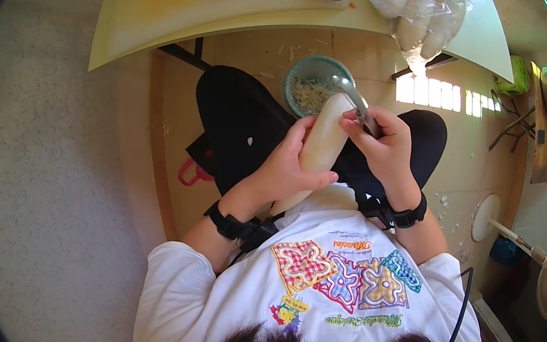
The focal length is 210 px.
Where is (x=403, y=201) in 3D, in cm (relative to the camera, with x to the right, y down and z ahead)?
(18.5, 4.5, 25.4)

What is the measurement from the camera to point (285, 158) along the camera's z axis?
27.1 cm

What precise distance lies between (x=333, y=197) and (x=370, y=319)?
0.213 m

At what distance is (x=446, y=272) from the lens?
214 mm

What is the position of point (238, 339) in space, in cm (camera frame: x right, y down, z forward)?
(-3.0, 14.2, 13.2)

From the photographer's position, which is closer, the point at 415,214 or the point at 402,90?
the point at 415,214

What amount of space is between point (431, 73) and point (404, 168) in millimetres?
1085

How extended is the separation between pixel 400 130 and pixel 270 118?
310 millimetres

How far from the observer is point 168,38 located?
10.54 inches

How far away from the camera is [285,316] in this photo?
0.560ft

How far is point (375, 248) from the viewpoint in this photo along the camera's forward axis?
24.4 cm

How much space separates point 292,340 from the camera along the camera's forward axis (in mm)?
142

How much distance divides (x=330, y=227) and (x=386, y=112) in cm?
17.9

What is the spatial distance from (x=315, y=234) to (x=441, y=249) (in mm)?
244

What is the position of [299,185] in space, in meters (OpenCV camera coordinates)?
(0.033, 0.019, 0.262)

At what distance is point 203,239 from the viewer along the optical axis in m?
0.305

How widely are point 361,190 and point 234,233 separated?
0.249 m

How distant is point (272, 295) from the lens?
0.609 ft

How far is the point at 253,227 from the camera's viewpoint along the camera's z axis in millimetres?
321
